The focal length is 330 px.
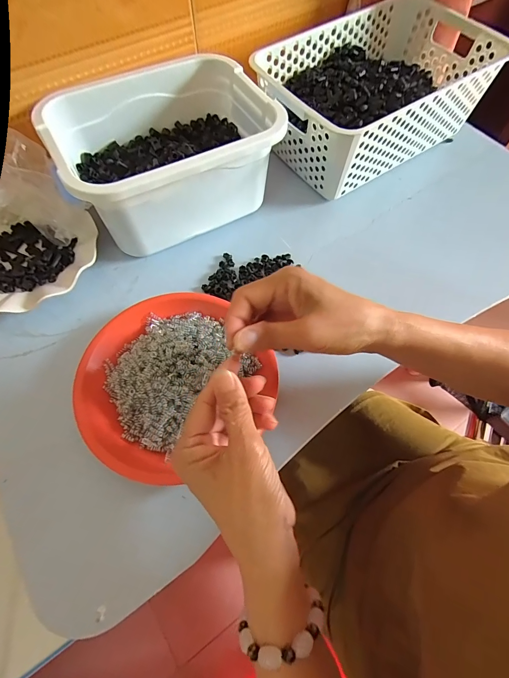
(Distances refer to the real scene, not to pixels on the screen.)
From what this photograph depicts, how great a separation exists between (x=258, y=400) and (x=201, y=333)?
0.130 meters

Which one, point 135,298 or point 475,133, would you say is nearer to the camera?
point 135,298

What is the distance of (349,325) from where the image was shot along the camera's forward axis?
0.789ft

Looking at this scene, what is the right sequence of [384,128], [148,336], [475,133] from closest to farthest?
[148,336] → [384,128] → [475,133]

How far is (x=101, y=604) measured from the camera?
26.8cm

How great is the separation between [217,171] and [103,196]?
0.395 ft

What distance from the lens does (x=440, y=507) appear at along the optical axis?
0.279m

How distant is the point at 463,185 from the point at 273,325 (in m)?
0.444

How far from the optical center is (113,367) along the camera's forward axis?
34.3 centimetres

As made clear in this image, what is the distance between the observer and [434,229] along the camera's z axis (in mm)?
481

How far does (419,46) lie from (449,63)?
0.191 feet

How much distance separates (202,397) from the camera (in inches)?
9.55

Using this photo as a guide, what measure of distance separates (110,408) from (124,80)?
1.270 feet

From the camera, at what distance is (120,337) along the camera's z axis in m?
0.355

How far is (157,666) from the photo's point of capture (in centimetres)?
77.6

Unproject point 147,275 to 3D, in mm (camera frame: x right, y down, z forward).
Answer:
(-136, -80, 415)

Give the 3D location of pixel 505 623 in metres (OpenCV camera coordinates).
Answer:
(0.129, 0.146, 0.169)

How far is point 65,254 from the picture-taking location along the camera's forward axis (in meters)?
0.401

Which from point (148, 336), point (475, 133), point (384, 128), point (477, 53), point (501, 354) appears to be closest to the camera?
point (501, 354)

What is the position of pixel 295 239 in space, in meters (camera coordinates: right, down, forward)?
(0.055, -0.134, 0.441)

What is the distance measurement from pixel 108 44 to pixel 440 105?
16.07 inches

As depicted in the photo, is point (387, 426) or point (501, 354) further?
point (387, 426)

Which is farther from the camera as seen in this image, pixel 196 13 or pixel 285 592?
pixel 196 13
